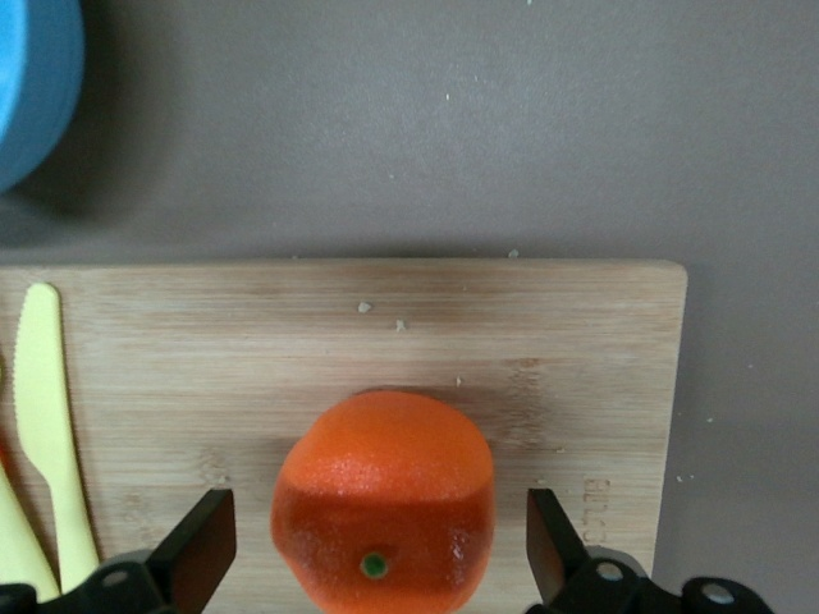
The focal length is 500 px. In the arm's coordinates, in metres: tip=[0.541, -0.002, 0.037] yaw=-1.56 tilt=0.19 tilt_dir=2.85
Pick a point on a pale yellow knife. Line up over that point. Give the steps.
Pale yellow knife: pixel (53, 422)
Where the gripper would land: (382, 499)
Gap right in the image ≈ -0.131 m
Gap up in the image ≈ 0.014 m
Image right, in the arm's axes = (cos(yaw), sin(yaw)) = (cos(-1.56), sin(-1.56)) = (0.011, -1.000)
Image up, in the arm's axes = (-sin(yaw), cos(yaw)) = (1.000, 0.011)
Move = gap right · image right + gap up · image up = -0.131 · (0.011, -1.000) + 0.014 · (1.000, 0.011) = (0.013, 0.131) m
Goal = tip + move = (0.541, -0.002) + (0.013, 0.131) = (0.554, 0.129) m
Distance to move = √(0.013² + 0.131²) = 0.132 m
Lined up to begin with (within 0.02 m)? 0.132 ≥ 0.02, so no
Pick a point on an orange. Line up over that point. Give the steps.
Orange: pixel (384, 502)
Where the gripper would land: (382, 499)
Gap right in the image ≈ 0.004 m
Gap up in the image ≈ 0.013 m
Image right, in the arm's axes = (cos(yaw), sin(yaw)) = (cos(-1.56), sin(-1.56)) = (0.011, -1.000)
Image up, in the arm's axes = (-sin(yaw), cos(yaw)) = (1.000, 0.011)
Move = gap right · image right + gap up · image up = 0.004 · (0.011, -1.000) + 0.013 · (1.000, 0.011) = (0.013, -0.004) m
Goal = tip + move = (0.541, -0.002) + (0.013, -0.004) = (0.554, -0.006) m
Distance to move = √(0.013² + (-0.004)²) = 0.014 m
Lined up to begin with (within 0.02 m)? 0.014 < 0.02, so yes
